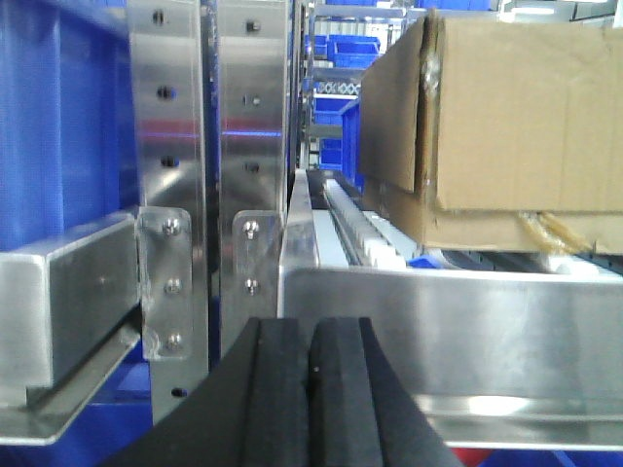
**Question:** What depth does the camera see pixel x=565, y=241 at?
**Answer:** About 35.6 cm

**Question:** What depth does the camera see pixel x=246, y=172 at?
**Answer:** About 36.1 cm

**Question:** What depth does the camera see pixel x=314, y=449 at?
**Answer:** About 7.2 cm

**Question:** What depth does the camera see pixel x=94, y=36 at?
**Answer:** About 33.7 cm

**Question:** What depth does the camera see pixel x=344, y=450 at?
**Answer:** About 7.0 cm

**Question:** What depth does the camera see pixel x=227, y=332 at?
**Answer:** About 38.8 cm

